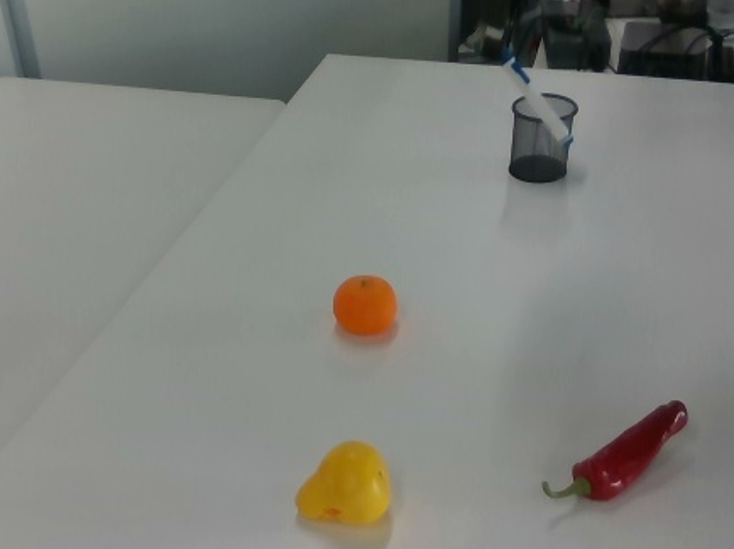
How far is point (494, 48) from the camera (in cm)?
110.4
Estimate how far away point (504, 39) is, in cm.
110.1
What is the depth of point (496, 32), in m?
1.102
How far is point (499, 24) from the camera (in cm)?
106.7
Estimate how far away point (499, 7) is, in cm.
104.5
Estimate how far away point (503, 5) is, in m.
1.040
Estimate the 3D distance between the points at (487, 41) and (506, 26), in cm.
3.7
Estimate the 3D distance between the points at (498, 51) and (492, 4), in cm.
7.3
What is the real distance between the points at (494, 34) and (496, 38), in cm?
0.5
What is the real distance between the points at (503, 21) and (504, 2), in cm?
2.8
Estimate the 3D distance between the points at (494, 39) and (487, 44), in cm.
1.0
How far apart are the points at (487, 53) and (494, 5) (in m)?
0.072
